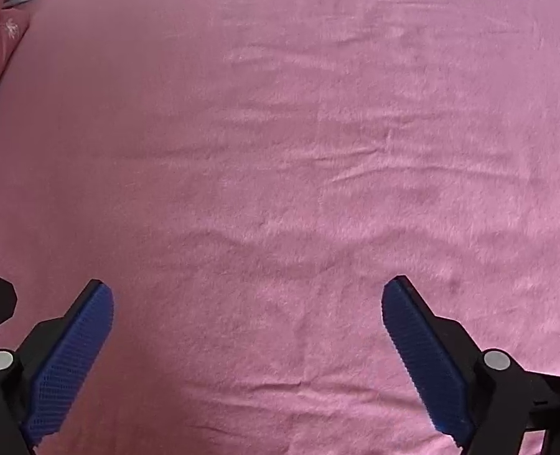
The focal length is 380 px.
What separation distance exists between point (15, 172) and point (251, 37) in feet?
1.445

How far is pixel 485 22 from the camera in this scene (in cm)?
48.7

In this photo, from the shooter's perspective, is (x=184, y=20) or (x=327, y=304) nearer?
(x=327, y=304)

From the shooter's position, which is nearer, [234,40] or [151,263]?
[151,263]

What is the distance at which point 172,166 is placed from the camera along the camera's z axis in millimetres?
466

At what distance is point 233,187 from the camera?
44.0cm

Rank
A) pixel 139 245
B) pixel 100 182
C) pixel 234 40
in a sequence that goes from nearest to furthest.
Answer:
pixel 139 245, pixel 100 182, pixel 234 40

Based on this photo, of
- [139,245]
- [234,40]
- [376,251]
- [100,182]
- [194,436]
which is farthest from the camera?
[234,40]

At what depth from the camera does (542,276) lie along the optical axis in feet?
1.116

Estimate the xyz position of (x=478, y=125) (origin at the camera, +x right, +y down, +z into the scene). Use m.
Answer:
(0.251, -0.119, 0.419)

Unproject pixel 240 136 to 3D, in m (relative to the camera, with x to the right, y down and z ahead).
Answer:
(-0.049, -0.113, 0.467)

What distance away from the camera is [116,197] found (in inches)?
18.11

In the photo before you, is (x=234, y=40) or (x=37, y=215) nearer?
(x=37, y=215)

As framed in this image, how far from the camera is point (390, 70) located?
18.60 inches

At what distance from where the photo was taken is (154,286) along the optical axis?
403mm

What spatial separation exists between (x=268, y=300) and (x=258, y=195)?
4.78 inches

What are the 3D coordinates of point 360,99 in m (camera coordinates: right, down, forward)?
(0.105, -0.159, 0.460)

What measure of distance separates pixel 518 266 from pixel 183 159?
415mm

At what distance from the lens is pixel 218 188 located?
443mm

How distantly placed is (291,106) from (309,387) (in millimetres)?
333

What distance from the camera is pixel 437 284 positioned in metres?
0.359

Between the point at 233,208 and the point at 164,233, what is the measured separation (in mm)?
86

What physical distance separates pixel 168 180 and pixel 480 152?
383mm
